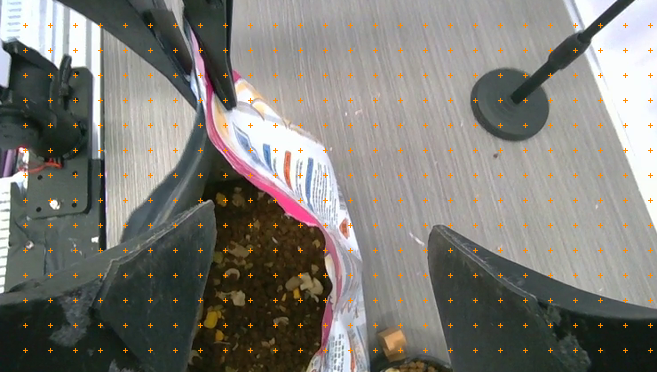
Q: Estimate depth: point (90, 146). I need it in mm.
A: About 477 millimetres.
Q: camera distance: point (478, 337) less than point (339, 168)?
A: Yep.
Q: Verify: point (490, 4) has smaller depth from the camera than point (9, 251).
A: Nope.
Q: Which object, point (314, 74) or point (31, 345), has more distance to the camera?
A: Point (314, 74).
